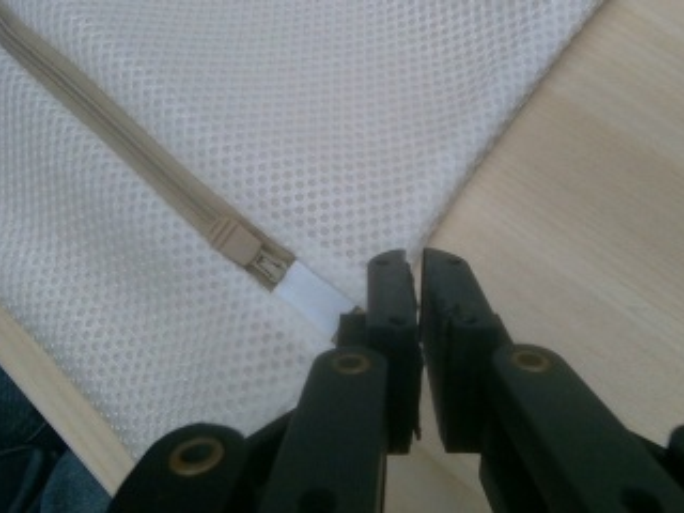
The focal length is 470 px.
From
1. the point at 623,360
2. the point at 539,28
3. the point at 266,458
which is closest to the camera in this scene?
the point at 266,458

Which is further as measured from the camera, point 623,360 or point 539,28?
point 539,28

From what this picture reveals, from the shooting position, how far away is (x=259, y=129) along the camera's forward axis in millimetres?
164

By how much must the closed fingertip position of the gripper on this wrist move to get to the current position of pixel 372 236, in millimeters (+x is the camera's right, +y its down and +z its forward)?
(-7, -12, 27)

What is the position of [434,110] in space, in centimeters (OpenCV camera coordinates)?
(3.2, -5.0, 15.8)

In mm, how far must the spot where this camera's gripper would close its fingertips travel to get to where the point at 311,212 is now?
51

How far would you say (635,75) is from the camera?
14.9 cm

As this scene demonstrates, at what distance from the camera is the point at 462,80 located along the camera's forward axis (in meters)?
0.16

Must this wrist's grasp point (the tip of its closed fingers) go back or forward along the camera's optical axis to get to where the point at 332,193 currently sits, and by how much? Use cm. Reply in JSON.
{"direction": "forward", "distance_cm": 4.1}

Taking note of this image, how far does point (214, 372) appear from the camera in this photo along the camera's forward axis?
0.13 meters

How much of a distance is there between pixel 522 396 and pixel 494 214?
9.7 centimetres

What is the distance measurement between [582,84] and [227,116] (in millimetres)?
123

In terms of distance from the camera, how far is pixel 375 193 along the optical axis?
0.493ft

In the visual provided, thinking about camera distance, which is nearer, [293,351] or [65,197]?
[293,351]

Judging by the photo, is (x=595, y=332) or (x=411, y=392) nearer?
(x=411, y=392)

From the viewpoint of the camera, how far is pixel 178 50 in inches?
7.03

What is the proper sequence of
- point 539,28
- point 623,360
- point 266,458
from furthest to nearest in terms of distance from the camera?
point 539,28
point 623,360
point 266,458

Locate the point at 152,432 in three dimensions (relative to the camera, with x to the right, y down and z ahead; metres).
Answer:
(-0.052, 0.049, 0.132)

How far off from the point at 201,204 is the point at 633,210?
0.14 m

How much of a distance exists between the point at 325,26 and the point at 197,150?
0.222ft

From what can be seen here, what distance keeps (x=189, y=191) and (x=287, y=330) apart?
0.204ft

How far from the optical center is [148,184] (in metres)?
0.16

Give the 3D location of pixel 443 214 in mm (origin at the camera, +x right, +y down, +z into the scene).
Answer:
(33, -13, 149)

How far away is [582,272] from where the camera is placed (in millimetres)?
138

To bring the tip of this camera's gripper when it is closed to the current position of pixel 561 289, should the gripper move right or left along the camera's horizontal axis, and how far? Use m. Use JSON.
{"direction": "right", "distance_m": 0.051}

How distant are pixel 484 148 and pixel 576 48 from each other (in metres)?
0.05

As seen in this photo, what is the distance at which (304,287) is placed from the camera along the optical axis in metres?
0.14
